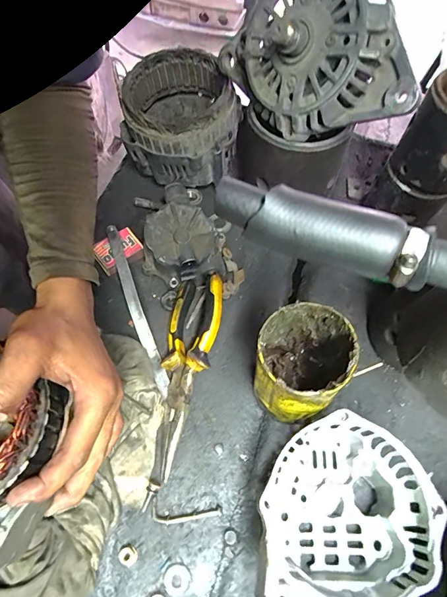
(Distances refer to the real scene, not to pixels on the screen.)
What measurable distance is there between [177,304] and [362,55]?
275 mm

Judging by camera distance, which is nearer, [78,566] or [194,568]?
[78,566]

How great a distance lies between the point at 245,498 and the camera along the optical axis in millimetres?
328

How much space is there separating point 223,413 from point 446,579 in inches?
7.96

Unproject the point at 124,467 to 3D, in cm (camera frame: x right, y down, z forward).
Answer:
(-8.9, 15.1, 33.1)

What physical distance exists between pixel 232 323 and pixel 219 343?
2.8cm

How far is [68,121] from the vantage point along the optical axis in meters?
0.340

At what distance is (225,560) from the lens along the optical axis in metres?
0.307

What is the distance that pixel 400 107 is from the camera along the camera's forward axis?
0.294 meters

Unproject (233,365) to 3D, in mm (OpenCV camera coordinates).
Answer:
(10, 70, 384)

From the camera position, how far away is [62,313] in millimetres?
284

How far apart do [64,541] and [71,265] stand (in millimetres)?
218

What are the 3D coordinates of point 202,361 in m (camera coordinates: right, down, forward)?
(-0.020, 0.060, 0.351)

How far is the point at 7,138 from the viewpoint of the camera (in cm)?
33.1

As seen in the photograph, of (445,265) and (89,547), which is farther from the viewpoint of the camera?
(89,547)

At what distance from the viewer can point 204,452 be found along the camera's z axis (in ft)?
1.117

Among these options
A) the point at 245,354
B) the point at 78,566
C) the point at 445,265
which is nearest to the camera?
the point at 445,265

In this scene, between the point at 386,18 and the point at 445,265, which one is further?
the point at 386,18

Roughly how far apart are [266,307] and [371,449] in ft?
0.592

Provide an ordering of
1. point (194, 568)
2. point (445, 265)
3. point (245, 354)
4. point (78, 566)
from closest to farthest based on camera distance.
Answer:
point (445, 265)
point (78, 566)
point (194, 568)
point (245, 354)

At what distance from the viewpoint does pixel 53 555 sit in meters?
0.280

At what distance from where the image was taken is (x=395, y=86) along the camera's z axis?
29.2 cm

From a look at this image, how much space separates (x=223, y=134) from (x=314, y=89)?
0.464 ft
